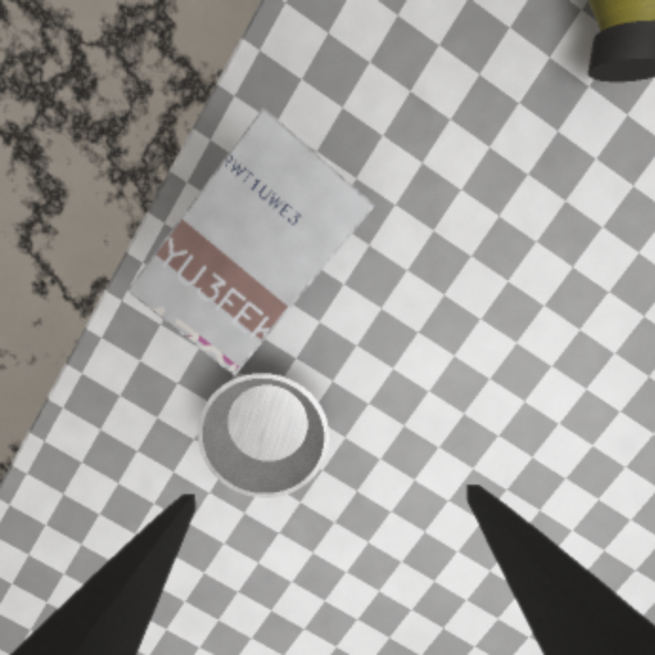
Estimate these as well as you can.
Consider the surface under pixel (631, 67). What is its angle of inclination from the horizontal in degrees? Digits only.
89
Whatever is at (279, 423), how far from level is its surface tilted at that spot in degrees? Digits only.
0
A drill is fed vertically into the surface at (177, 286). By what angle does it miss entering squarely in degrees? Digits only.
0
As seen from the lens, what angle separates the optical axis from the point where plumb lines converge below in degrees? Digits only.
9
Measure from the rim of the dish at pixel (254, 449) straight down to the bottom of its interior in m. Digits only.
0.020
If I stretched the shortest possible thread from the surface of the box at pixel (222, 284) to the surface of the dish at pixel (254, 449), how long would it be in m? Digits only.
0.020
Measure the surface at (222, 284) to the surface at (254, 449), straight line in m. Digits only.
0.142
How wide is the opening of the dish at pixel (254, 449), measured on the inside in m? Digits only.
0.061
